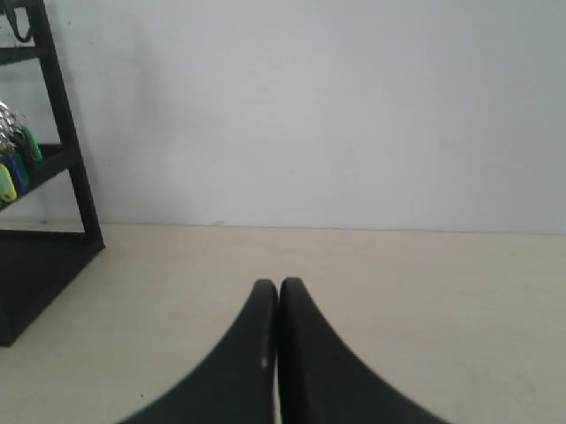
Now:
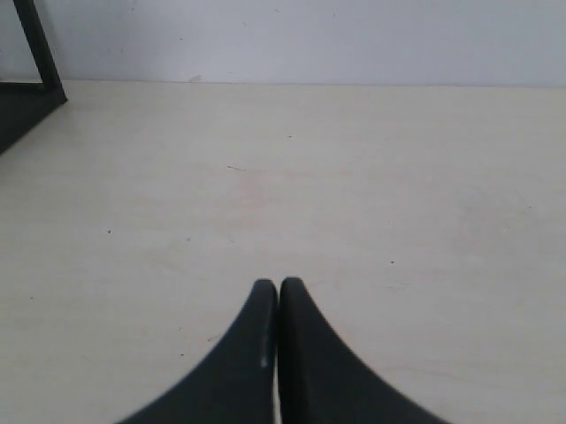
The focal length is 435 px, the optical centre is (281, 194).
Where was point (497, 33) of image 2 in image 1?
[486, 188]
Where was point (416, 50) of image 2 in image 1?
[416, 201]
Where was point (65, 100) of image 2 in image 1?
[103, 247]
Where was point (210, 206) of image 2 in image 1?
hidden
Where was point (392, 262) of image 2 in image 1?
out of view
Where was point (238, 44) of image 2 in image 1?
[258, 195]
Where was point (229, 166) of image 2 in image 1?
hidden
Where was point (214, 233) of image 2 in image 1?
hidden
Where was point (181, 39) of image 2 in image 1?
[209, 191]
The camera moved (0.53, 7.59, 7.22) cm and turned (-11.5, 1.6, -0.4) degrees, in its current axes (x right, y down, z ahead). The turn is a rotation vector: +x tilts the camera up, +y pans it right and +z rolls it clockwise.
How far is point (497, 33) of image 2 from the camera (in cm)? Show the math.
Match in image 1: (486, 188)
Lens distortion: small
Without the rotation = (486, 188) rotated by (11.5, -1.6, 0.4) degrees = (476, 101)
Shift in y = 101 - 33 = 68 px
Pixels from centre = 101 - 194 = -93 px
Depth = (focal length · move down - pixels from centre · move ahead) / shift = (435 · 7.59 - (-93) · 7.22) / 68 = (3301.65 - (-671.46)) / 68 = 3973.11 / 68 = 58.4 cm
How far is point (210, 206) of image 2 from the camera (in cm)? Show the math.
Match in image 1: hidden, so can't triangulate
Estimated depth ≈ 42.8 cm
